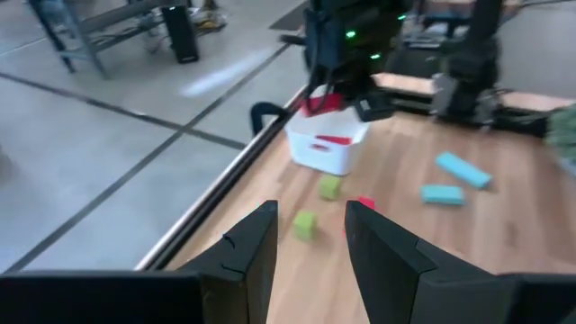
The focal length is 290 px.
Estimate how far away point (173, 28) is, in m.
3.146
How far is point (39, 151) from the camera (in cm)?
218.2
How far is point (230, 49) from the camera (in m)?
3.530
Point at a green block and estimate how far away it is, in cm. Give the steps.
Location: (304, 221)
Edge pixels: (305, 211), (305, 238)
Size in the image = 238 - 211 = 27 px
Actual size ≈ 4.2 cm
Depth = focal length × actual size / size in the image = 290 × 4.2 / 27 = 45.1 cm
